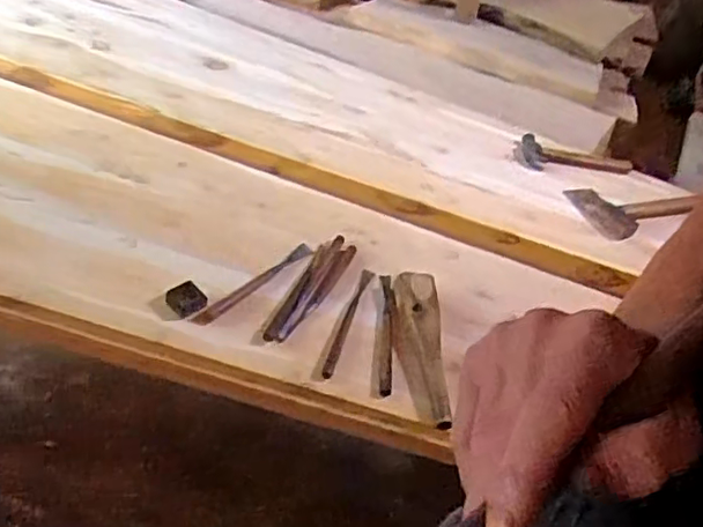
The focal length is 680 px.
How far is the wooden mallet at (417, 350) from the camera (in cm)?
106.7
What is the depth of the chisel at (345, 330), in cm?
109.6
